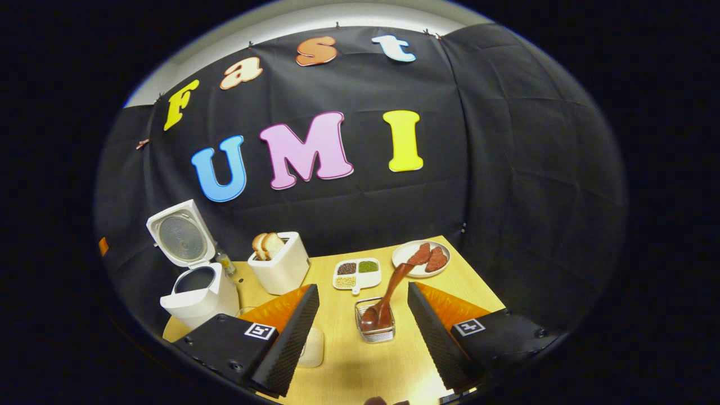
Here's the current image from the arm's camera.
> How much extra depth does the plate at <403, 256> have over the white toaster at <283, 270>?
139 mm
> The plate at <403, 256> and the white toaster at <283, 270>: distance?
402 mm
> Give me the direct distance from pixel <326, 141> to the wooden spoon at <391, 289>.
634 mm
